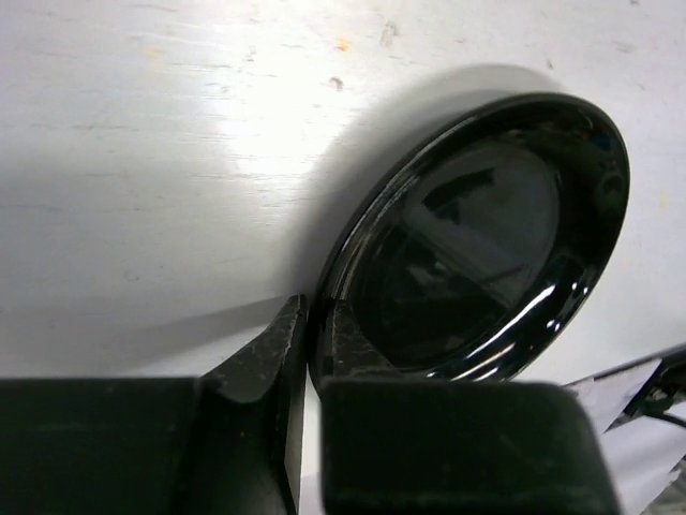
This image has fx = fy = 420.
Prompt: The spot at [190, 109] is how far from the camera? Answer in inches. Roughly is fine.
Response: 4 in.

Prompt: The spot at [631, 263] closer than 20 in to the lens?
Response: Yes.

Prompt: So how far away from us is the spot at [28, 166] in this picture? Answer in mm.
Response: 95 mm.

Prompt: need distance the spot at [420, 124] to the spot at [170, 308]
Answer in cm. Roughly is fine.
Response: 10 cm.

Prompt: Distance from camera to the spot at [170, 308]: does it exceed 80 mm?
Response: Yes.

